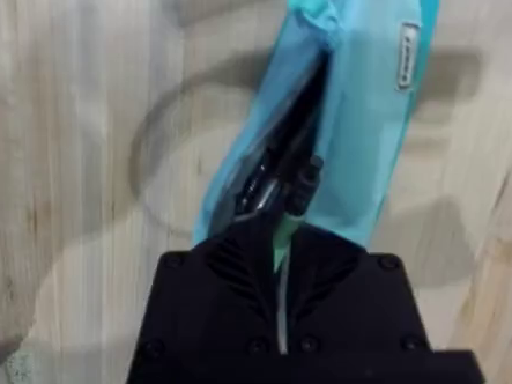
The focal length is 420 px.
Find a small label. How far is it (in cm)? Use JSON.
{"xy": [409, 28], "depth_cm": 21.6}
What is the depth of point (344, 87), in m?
0.20
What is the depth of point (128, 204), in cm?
31.7
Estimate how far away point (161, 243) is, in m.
0.33
